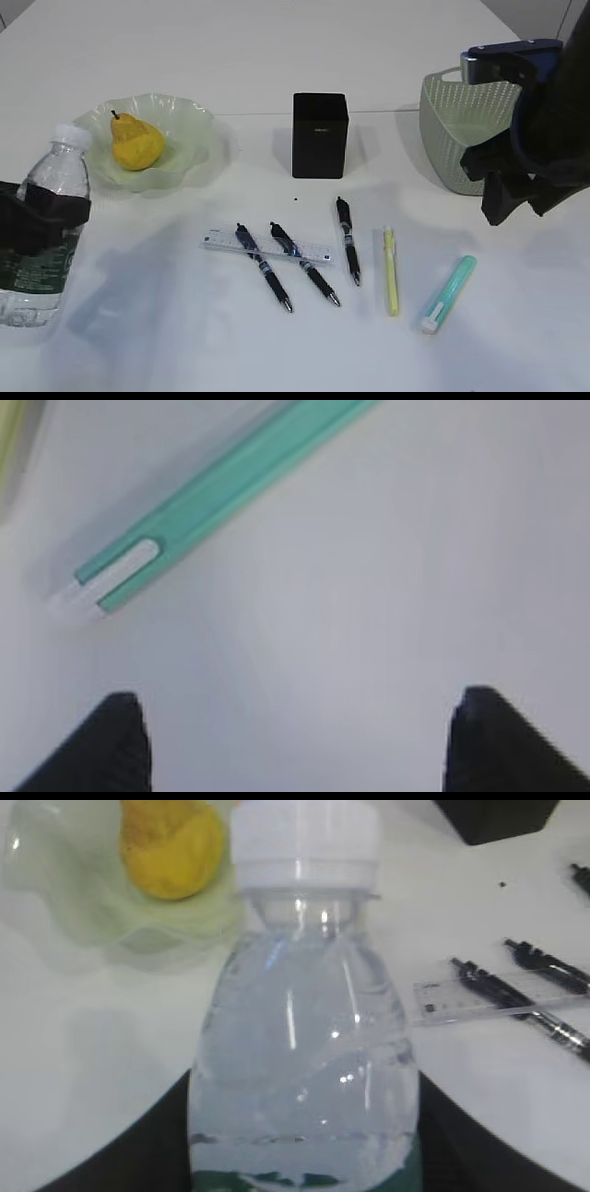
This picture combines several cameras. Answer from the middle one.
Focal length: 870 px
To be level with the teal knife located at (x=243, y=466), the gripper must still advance 0.136 m.
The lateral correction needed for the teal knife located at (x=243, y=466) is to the left.
